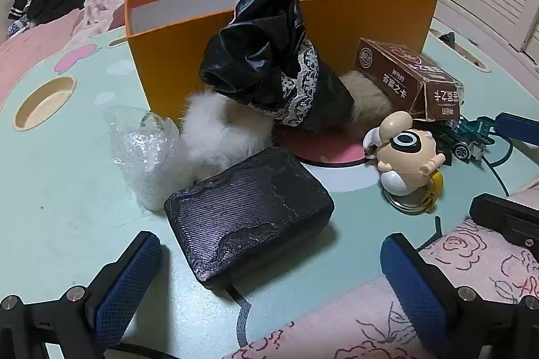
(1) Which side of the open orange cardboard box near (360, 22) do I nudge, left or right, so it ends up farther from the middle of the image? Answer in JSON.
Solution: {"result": "left"}
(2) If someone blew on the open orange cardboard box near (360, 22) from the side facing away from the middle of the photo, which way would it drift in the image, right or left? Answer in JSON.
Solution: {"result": "left"}
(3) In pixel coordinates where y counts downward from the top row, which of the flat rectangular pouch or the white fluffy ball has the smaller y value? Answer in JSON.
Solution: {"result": "the white fluffy ball"}
